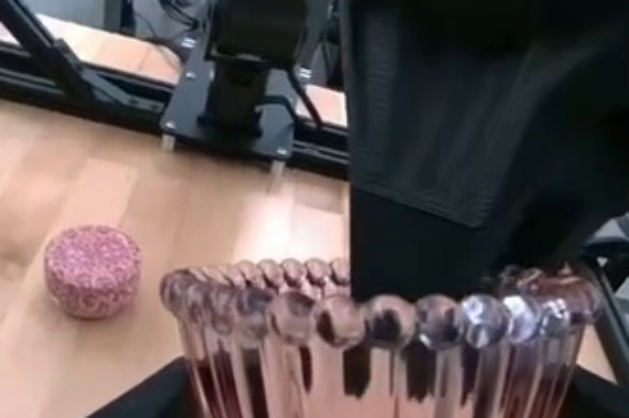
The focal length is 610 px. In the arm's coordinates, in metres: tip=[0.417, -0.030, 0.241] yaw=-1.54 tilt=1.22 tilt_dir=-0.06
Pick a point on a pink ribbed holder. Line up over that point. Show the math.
Pink ribbed holder: at (379, 415)
Spot straight below the gripper: below the picture
Error right in the picture ≈ -0.009 m
Error up in the picture ≈ -0.023 m, after correcting for the viewing angle (in raw pixels, the point is above the landing spot)
Picture right, in the arm's axes = (cos(yaw), sin(yaw)) = (cos(-1.54), sin(-1.54)) = (0.031, -1.000)
Picture up, in the arm's axes = (-sin(yaw), cos(yaw)) = (1.000, 0.031)
Move = error right * picture right + error up * picture up = -0.009 * (0.031, -1.000) + (-0.023) * (1.000, 0.031) = (-0.023, 0.008) m
Target = tip + move = (0.417, -0.030) + (-0.023, 0.008) = (0.394, -0.022) m
Distance to move = sqrt((-0.023)^2 + 0.008^2) = 0.024 m
Already lined up (within 0.02 m)? 0.024 >= 0.02, so no
